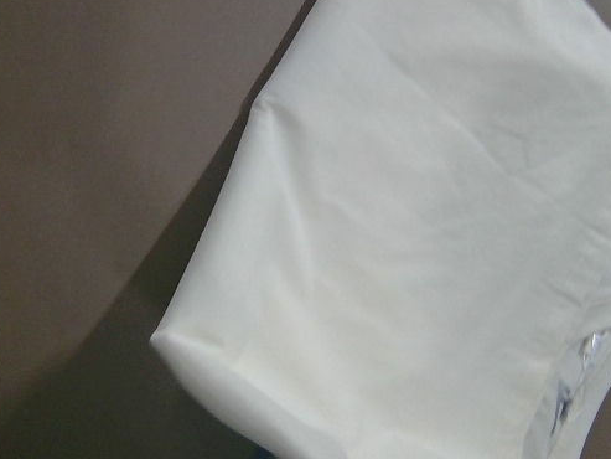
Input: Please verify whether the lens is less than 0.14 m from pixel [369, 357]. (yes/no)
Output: No
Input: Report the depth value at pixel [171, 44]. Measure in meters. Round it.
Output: 0.30 m
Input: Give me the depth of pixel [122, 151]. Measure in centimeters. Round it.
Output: 29 cm
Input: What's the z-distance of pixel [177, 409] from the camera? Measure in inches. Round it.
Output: 12 in
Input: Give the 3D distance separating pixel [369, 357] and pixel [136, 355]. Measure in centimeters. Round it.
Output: 13 cm
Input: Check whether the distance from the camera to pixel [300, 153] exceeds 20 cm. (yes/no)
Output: Yes
